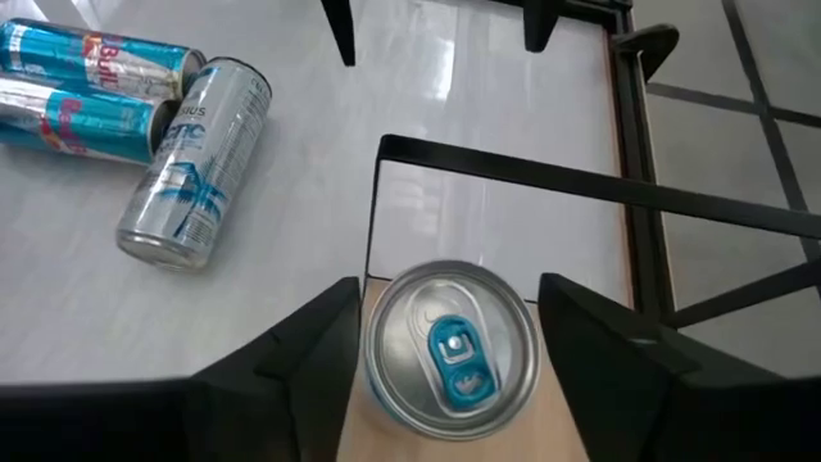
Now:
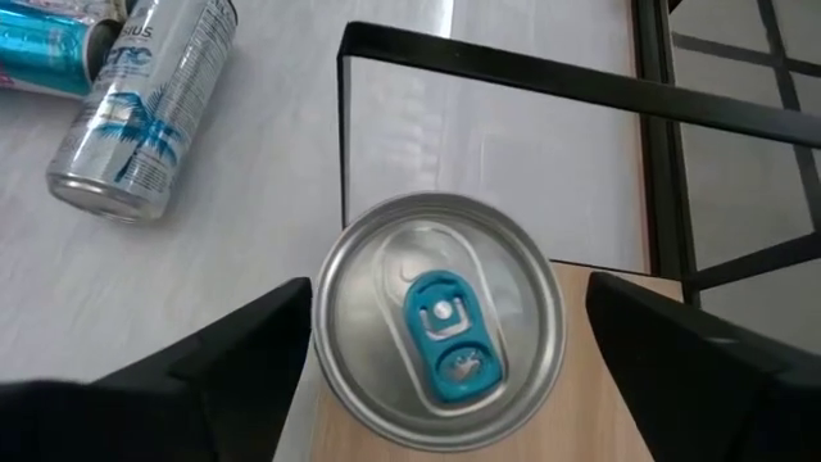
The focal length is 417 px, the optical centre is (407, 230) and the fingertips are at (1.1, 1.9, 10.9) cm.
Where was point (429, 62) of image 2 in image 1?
[444, 164]
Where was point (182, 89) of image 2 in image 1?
[227, 157]
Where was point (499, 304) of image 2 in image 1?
[493, 339]
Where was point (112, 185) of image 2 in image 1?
[169, 239]
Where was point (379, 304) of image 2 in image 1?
[410, 338]
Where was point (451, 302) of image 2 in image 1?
[460, 337]
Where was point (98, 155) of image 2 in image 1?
[159, 215]
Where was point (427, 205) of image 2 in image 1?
[443, 268]
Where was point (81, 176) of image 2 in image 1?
[145, 232]
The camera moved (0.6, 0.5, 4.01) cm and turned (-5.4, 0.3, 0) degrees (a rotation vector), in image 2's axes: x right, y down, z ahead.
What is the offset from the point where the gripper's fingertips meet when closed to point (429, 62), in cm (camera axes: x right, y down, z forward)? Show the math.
Match in image 1: (444, 164)
Lens distortion: small
Without the rotation = (444, 164) rotated by (5.4, -0.3, 0) degrees = (443, 123)
Disparity in y = 123 − 62 = 61 px
Pixels from centre = 123 − 230 = -107 px
Depth = (focal length × move down − pixels from centre × move ahead) ÷ disparity = (417 × 0.5 − (-107) × 4.01) ÷ 61 = (208.5 − (-429.07)) ÷ 61 = 637.57 ÷ 61 = 10.5 cm
Right of the camera = (x − centre x) × depth ÷ focal length = (429 − 407) × 10.5 ÷ 417 = 0.6 cm
Down from the camera = (y − centre y) × depth ÷ focal length = (62 − 230) × 10.5 ÷ 417 = -4.2 cm
From the fingertips = (right, down, depth) − fingertips = (0.6, -4.2, 10.5) − (1.1, 1.9, 10.9) = (-0.5, -6.1, -0.4) cm
Between the fingers? no
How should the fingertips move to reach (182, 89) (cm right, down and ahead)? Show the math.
Match in image 1: (227, 157)
Lens distortion: small
Without the rotation = (227, 157) rotated by (5.4, -0.3, 0) degrees = (221, 115)
Disparity in x = 221 − 182 = 39 px
Pixels from centre = 221 − 407 = -186 px
Depth = (focal length × move right − pixels from centre × move ahead) ÷ disparity = (417 × 0.6 − (-186) × 4.01) ÷ 39 = (250.2 − (-745.86)) ÷ 39 = 996.06 ÷ 39 = 25.5 cm
Right of the camera ≈ -13.9 cm
Down from the camera ≈ -8.7 cm
From the fingertips = (right, down, depth) − fingertips = (-13.9, -8.7, 25.5) − (1.1, 1.9, 10.9) = (-15.0, -10.6, 14.6) cm
Between the fingers? no
